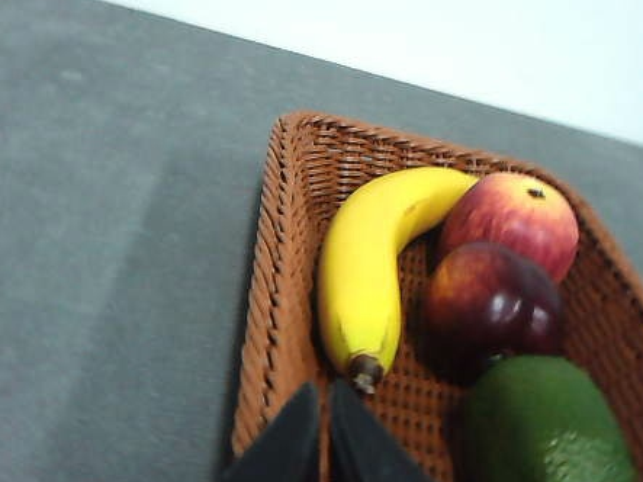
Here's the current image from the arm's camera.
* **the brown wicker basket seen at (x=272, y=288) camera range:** 24.5cm
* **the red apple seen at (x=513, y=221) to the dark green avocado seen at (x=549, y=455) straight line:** 13.8cm
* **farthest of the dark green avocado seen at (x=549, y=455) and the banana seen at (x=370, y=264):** the banana
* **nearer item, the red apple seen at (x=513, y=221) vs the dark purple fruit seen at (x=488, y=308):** the dark purple fruit
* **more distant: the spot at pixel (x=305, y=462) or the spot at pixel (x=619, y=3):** the spot at pixel (x=619, y=3)
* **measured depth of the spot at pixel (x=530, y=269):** 30.1cm
